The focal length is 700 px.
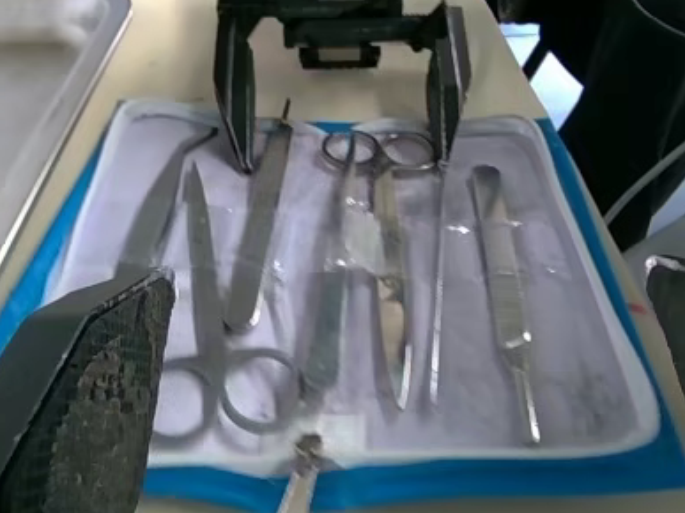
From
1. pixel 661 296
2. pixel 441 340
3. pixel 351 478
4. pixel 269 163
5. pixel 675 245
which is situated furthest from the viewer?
pixel 675 245

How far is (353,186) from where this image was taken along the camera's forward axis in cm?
25.1

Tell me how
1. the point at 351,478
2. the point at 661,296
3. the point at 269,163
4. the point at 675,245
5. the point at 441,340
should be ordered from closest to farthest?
1. the point at 661,296
2. the point at 351,478
3. the point at 441,340
4. the point at 269,163
5. the point at 675,245

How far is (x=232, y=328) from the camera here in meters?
0.203

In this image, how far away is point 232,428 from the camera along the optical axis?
0.593 ft

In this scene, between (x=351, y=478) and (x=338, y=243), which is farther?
(x=338, y=243)

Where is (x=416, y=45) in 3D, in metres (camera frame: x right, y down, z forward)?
(0.032, -0.091, 0.295)

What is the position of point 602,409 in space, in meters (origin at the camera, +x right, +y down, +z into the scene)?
(0.068, 0.040, 0.184)

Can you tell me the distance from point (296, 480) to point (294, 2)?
18.3cm

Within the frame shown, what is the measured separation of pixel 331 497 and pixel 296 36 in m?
0.191

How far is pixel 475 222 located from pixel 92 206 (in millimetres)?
133

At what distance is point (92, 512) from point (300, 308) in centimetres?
13.8

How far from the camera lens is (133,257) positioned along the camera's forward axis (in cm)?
22.4

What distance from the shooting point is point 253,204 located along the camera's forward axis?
0.243 metres

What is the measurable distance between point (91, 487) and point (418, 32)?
9.93 inches

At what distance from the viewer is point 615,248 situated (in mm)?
232

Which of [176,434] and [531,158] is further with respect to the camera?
[531,158]

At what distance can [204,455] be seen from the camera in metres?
0.176

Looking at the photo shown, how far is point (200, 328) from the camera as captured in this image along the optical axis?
20.4cm

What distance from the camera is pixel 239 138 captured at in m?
0.256

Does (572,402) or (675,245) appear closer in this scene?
(572,402)

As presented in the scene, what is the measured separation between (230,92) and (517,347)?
13.8 centimetres

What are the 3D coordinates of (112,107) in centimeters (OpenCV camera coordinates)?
(-9.7, -6.3, 29.2)
